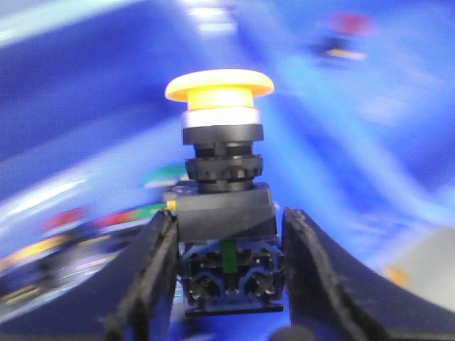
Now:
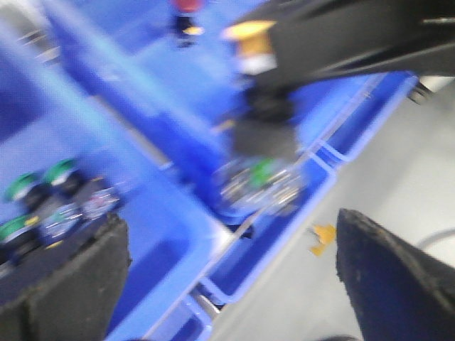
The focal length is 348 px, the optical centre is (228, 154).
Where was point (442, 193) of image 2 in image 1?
out of view
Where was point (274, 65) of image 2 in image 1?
out of view
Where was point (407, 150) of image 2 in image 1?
out of view
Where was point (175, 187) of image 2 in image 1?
[330, 213]
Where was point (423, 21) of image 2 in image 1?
out of view
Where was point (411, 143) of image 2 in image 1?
out of view
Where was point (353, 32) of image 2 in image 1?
out of view
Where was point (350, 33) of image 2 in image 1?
out of view
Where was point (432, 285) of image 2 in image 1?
on the gripper
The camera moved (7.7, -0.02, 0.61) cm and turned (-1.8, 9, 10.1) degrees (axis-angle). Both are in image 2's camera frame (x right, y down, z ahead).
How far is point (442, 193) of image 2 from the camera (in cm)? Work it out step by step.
In image 1: out of view, so can't triangulate
Depth by eye ~ 133.7 cm
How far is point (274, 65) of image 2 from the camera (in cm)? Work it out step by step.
In image 1: out of view, so can't triangulate
Depth by eye ~ 14.6 cm
